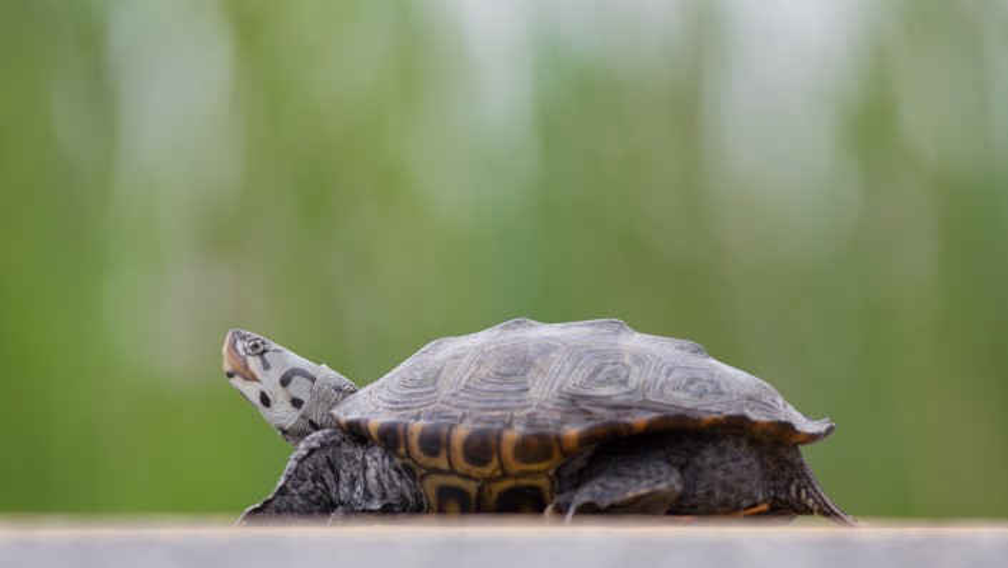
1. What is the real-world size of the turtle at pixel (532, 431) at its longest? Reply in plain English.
Best guess, 21.7 centimeters.
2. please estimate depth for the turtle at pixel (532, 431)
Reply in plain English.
Roughly 66.9 centimeters.
